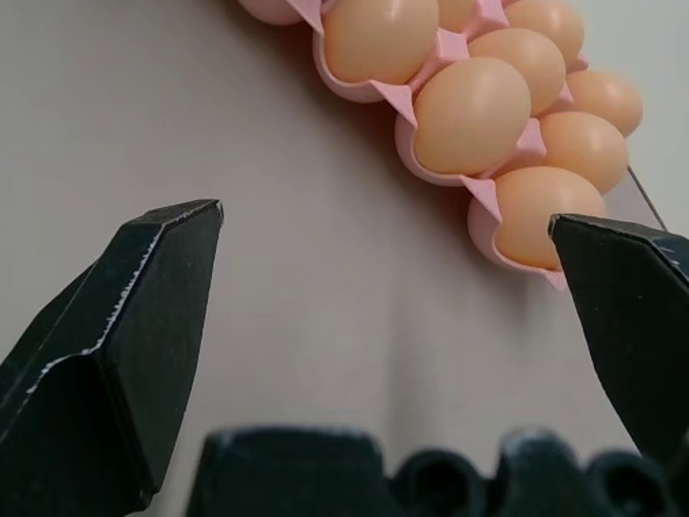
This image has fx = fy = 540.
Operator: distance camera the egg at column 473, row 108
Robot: 18.3 centimeters
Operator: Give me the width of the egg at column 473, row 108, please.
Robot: 4.0 centimeters
